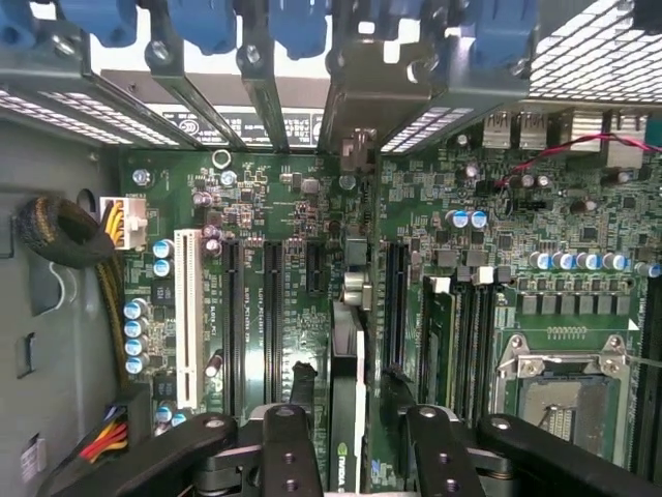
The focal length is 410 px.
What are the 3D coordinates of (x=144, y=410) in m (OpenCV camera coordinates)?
(-0.090, 0.076, 0.195)

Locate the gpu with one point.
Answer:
[349,415]

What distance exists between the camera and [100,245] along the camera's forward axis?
0.15 metres

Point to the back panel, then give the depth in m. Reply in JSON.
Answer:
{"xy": [352, 104], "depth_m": 0.106}

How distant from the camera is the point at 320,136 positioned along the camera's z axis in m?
0.16

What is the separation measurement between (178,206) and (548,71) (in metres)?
0.17

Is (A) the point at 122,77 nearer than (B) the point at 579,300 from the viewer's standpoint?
Yes

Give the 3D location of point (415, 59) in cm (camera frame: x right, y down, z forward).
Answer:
(2.0, -4.5, 9.3)

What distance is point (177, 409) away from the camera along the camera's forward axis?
8.03 inches

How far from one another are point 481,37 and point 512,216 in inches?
5.61

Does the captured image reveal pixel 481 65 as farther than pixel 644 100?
No

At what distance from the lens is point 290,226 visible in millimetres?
203

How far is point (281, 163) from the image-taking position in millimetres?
200

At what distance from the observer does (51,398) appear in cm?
15.7

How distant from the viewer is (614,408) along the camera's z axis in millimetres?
222

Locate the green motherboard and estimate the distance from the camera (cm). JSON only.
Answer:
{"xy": [311, 260], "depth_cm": 20.3}

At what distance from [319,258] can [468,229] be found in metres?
0.08

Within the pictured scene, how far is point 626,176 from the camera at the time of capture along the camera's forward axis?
7.84 inches

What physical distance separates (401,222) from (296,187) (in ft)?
0.18

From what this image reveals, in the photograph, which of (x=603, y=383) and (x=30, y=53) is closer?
(x=30, y=53)
